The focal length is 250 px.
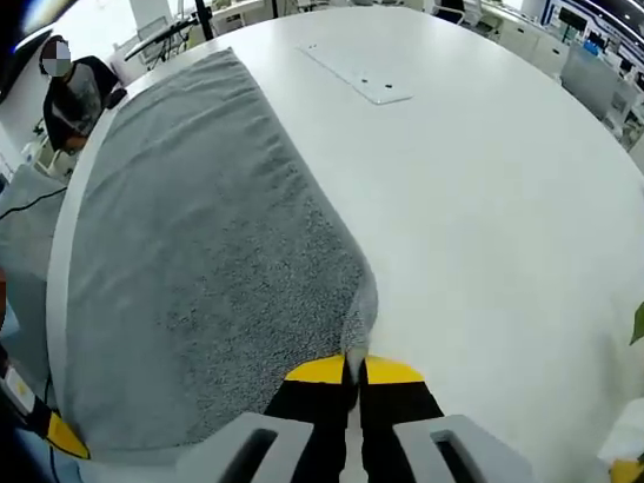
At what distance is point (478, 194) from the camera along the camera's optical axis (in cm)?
18.1

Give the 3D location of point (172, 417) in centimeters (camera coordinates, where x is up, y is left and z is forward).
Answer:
(-11.3, 10.2, 10.9)

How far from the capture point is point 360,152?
214 mm

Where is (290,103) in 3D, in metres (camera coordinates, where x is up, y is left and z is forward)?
(0.168, 0.042, 0.268)

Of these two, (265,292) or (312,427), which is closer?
(312,427)

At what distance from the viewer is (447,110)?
0.787 feet

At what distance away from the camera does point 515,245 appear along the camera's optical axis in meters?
0.156

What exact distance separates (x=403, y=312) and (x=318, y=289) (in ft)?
0.186

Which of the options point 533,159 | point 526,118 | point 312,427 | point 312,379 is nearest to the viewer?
point 312,427

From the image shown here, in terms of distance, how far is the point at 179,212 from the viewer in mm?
182

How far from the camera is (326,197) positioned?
0.187 m

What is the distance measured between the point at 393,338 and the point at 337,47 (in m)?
0.477

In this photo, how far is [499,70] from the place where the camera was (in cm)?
31.5

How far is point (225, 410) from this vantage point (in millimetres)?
111

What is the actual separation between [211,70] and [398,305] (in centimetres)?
52.6

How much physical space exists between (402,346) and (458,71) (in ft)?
1.403

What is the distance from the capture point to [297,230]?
162 mm

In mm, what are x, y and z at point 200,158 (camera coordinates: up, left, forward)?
(81, 121, 215)

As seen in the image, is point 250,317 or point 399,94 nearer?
point 250,317

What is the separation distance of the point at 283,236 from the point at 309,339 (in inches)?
2.68

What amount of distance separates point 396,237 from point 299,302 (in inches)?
3.26

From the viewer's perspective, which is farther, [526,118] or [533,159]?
[526,118]

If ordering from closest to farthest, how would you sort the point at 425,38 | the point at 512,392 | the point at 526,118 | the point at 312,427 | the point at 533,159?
the point at 312,427 < the point at 512,392 < the point at 533,159 < the point at 526,118 < the point at 425,38
